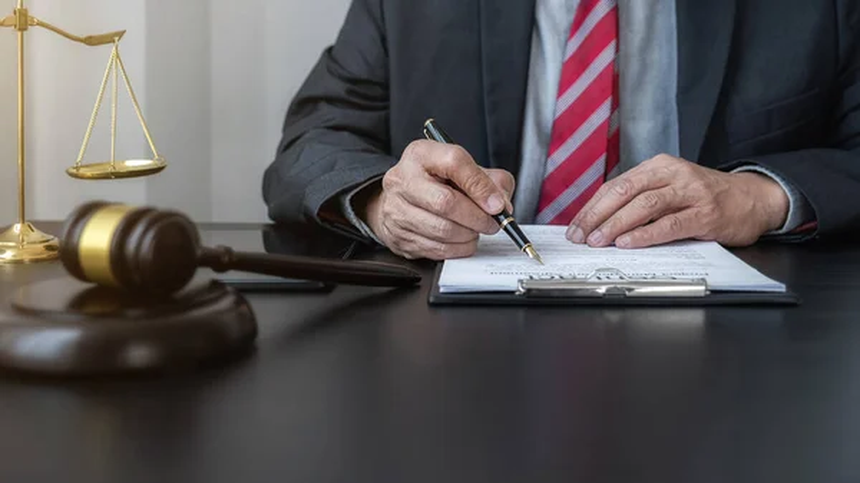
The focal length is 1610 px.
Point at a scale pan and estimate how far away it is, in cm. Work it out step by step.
Position in the image: (118, 169)
Edge pixels: (66, 172), (166, 165)
Size in the image = sqrt((166 - 66)^2 + (172 - 165)^2) = 100 px
Physical size ≈ 7.2 cm
Depth = focal length * physical size / size in the image = 1610 * 7.2 / 100 = 115.9 cm
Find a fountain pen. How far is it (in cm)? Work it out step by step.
Position in the image: (500, 217)
Edge pixels: (427, 119), (541, 264)
Size in the image = sqrt((541 - 427)^2 + (264 - 119)^2) = 184 px
Physical size ≈ 12.4 cm
Depth = focal length * physical size / size in the image = 1610 * 12.4 / 184 = 108.5 cm
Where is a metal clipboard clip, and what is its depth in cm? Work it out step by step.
Position in the image: (611, 287)
Edge pixels: (518, 287), (707, 287)
Size in the image = 707 - 518 = 189 px
Physical size ≈ 11.3 cm
Depth = focal length * physical size / size in the image = 1610 * 11.3 / 189 = 96.3 cm
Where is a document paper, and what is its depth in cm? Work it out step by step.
Position in the image: (588, 260)
Edge pixels: (445, 262), (783, 285)
Size in the image = sqrt((783 - 445)^2 + (285 - 262)^2) = 339 px
Physical size ≈ 22.0 cm
Depth = focal length * physical size / size in the image = 1610 * 22.0 / 339 = 104.5 cm
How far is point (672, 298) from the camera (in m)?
0.95
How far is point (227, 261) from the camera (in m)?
0.86
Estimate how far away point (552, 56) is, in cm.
144.9
